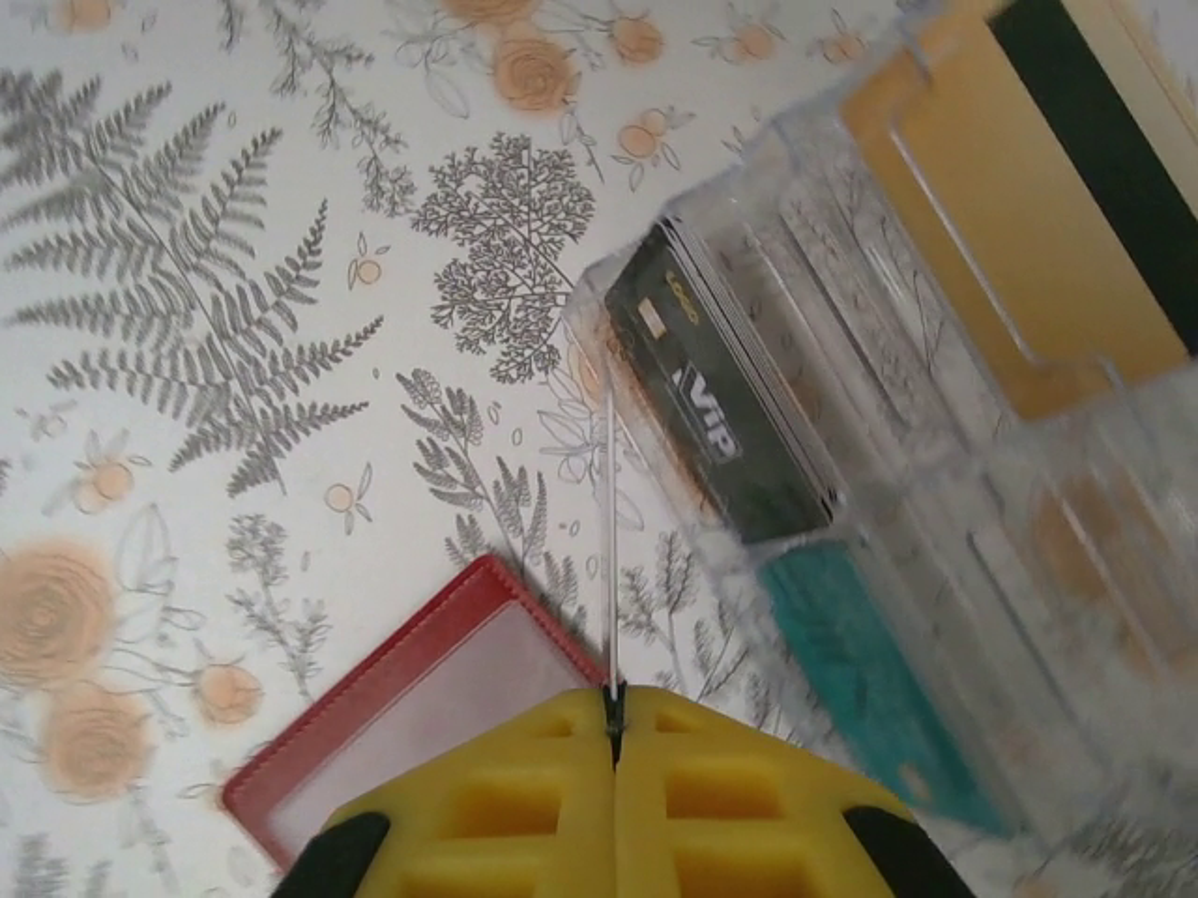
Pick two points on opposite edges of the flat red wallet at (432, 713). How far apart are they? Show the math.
True size ≈ 10.6 cm
Opposite edges: (267, 857), (551, 610)
Size in pixels = √((551 - 267)² + (857 - 610)²) = 376 px
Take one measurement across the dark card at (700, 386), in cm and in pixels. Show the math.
True size ≈ 9.0 cm
Opposite edges: (630, 262), (786, 535)
Size in pixels = √((786 - 630)² + (535 - 262)²) = 314 px
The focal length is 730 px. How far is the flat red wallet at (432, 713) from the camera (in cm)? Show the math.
Distance from the camera = focal length · true size / size in pixels = 730 · 10.6 / 376 = 20.6 cm
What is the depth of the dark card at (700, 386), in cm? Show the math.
Distance from the camera = focal length · true size / size in pixels = 730 · 9.0 / 314 = 20.9 cm
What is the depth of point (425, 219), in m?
0.241
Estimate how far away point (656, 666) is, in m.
0.231
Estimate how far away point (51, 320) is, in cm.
22.2
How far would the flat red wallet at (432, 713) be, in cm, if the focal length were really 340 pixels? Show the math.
Distance from the camera = focal length · true size / size in pixels = 340 · 10.6 / 376 = 9.6 cm
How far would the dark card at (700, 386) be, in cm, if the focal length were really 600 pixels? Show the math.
Distance from the camera = focal length · true size / size in pixels = 600 · 9.0 / 314 = 17.2 cm
